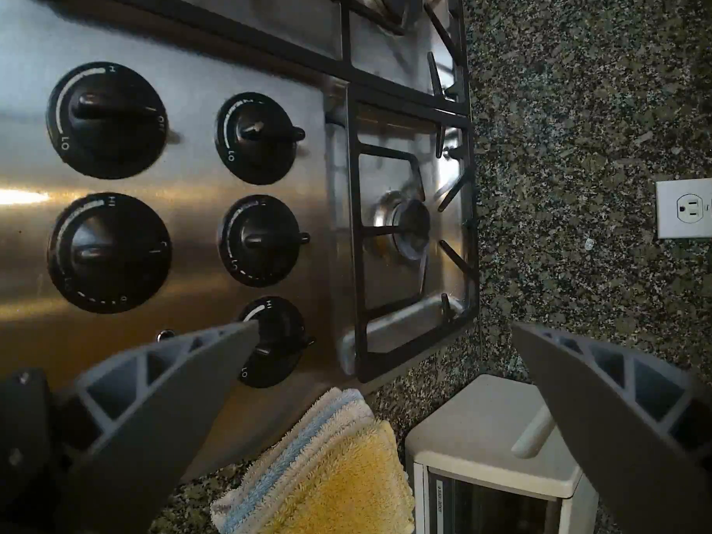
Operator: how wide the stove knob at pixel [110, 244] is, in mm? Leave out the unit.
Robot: 67
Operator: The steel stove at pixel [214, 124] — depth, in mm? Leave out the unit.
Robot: 253
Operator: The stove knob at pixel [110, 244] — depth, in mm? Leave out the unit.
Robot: 196
